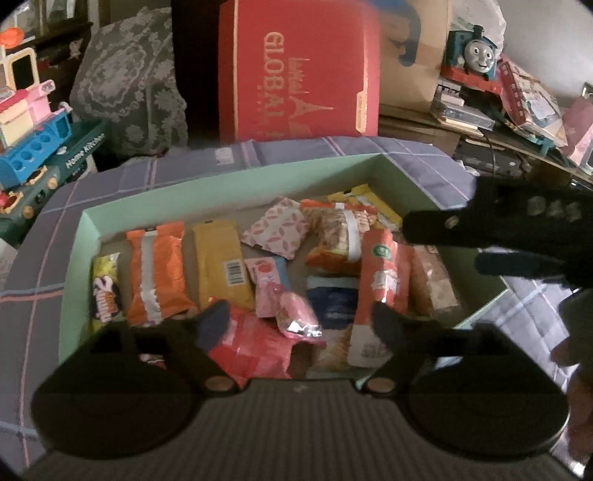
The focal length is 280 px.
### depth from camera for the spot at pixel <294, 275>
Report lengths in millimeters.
268

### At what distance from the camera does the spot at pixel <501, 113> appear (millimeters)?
627

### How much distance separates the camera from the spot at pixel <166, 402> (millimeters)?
48

